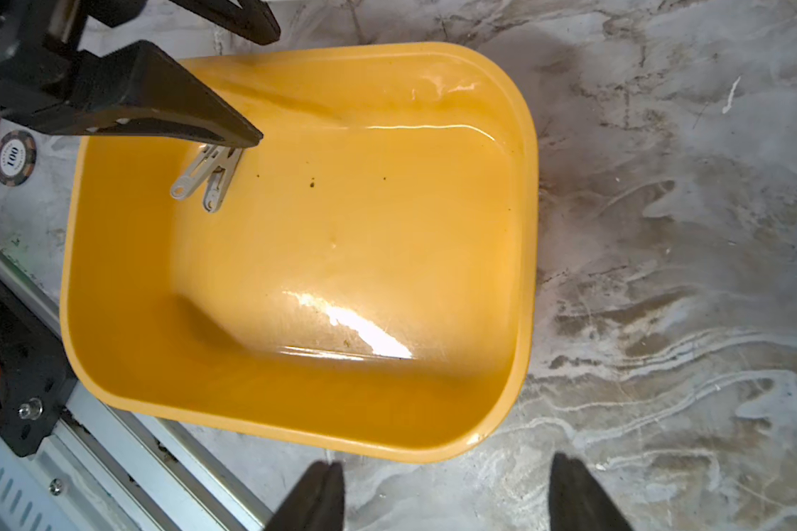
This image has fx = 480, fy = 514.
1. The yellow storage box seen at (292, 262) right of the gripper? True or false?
false
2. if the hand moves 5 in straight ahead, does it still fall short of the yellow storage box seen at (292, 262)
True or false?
true
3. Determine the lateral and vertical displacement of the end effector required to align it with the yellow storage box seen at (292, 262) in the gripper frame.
left: 3.8 in; down: 2.5 in
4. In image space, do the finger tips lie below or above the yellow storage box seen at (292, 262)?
below
